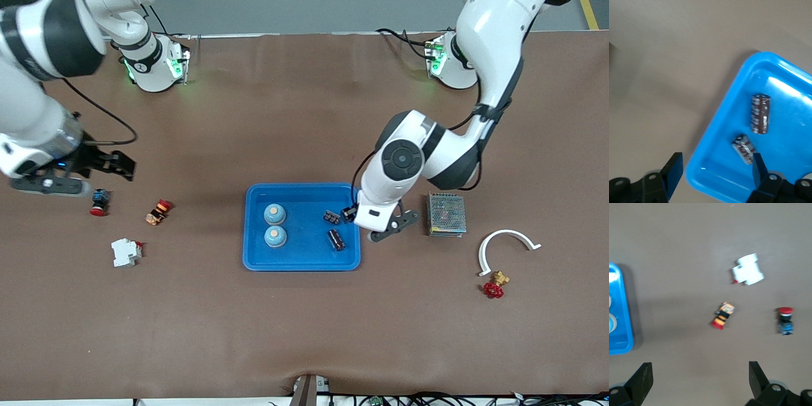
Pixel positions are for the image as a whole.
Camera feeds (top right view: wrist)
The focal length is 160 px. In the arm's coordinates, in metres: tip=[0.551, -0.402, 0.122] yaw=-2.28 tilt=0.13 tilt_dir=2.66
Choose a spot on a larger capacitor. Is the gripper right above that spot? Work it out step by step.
Larger capacitor: pixel (760, 113)
Going straight down, the gripper lands at: (719, 129)
Offset right in the image ≈ 0.066 m
Offset up in the image ≈ 0.022 m
Image right, in the arm's axes = (cos(yaw), sin(yaw)) = (cos(-2.28), sin(-2.28)) = (-0.651, -0.759)
Image up, in the arm's axes = (-sin(yaw), cos(yaw)) = (0.759, -0.651)
Move = offset right × image right + offset up × image up = 0.066 × (-0.651, -0.759) + 0.022 × (0.759, -0.651) = (-0.026, -0.064) m
Goal = tip + move = (0.551, -0.402) + (-0.026, -0.064) = (0.525, -0.466) m
Length of the move = √((-0.026)² + (-0.064)²) = 0.069 m
Lined up (within 0.02 m)? 0.069 ≥ 0.02, so no
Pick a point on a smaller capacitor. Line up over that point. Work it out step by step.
Smaller capacitor: pixel (743, 148)
Going straight down, the gripper lands at: (719, 129)
Offset right in the image ≈ 0.039 m
Offset up in the image ≈ -0.035 m
Image right, in the arm's axes = (cos(yaw), sin(yaw)) = (cos(-2.28), sin(-2.28)) = (-0.651, -0.759)
Image up, in the arm's axes = (-sin(yaw), cos(yaw)) = (0.759, -0.651)
Move = offset right × image right + offset up × image up = 0.039 × (-0.651, -0.759) + (-0.035) × (0.759, -0.651) = (-0.052, -0.007) m
Goal = tip + move = (0.551, -0.402) + (-0.052, -0.007) = (0.499, -0.409) m
Length of the move = √((-0.052)² + (-0.007)²) = 0.052 m
Lined up before moving (within 0.02 m)? 0.052 ≥ 0.02, so no
